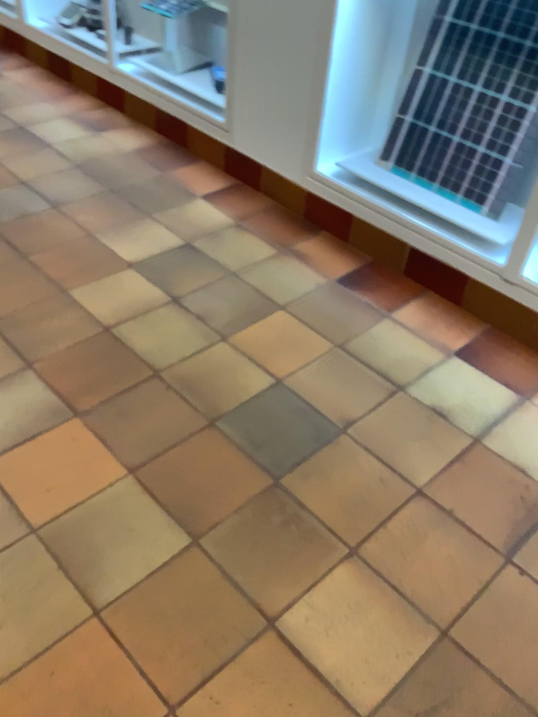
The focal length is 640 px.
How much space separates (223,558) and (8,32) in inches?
149

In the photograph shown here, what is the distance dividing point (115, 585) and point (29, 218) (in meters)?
1.56

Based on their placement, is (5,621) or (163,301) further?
(163,301)

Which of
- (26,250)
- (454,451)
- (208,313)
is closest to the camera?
(454,451)

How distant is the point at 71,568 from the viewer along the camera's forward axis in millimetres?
1371

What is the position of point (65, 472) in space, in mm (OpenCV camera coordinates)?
(-491, 274, 1554)

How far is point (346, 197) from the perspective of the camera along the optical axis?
2.36 meters

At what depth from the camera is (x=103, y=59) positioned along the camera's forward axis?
3.24m

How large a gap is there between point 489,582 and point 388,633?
10.7 inches

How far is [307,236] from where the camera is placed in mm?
2482

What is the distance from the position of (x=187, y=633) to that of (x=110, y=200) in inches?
70.3

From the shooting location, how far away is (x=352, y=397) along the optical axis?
1824 millimetres

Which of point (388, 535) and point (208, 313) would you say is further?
point (208, 313)

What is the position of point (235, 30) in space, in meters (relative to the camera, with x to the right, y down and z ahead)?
(-0.13, -1.25, 2.42)

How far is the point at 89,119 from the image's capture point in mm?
3124

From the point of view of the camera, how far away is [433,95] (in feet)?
7.27

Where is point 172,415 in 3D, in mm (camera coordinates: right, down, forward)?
(-258, 153, 1728)

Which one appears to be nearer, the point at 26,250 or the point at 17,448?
the point at 17,448

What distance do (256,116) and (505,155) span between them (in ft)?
3.22

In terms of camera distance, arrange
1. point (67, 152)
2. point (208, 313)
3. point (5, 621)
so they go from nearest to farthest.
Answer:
point (5, 621) < point (208, 313) < point (67, 152)

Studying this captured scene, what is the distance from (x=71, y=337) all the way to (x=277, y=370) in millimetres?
626

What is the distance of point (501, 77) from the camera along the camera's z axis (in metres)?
2.05

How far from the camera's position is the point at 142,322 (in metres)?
2.00
